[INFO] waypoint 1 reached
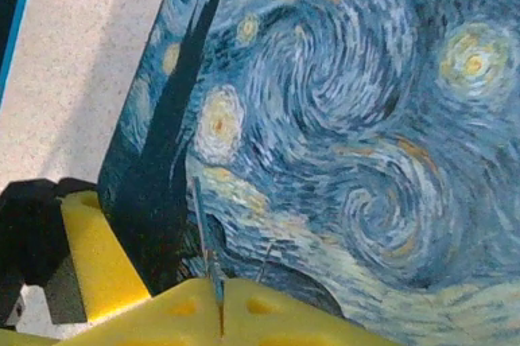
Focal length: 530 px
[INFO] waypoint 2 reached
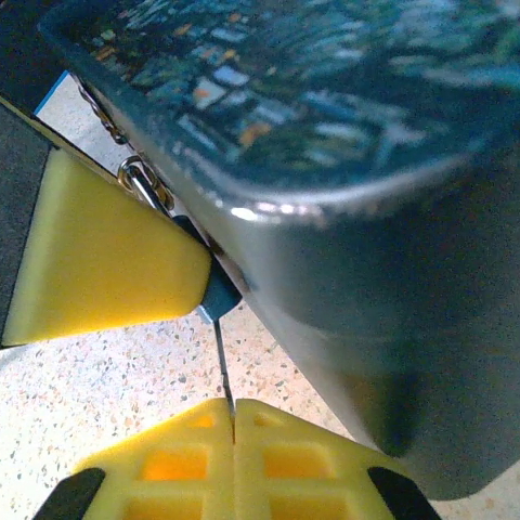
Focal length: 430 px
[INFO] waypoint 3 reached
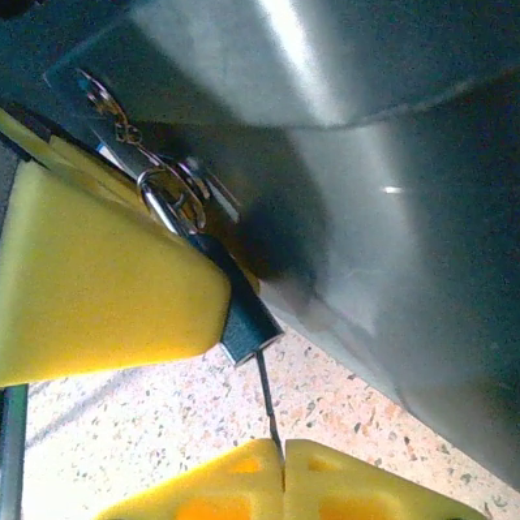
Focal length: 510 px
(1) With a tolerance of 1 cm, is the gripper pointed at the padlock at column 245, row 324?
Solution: No
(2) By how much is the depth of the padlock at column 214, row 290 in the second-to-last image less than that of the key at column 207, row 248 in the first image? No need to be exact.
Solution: 5 cm
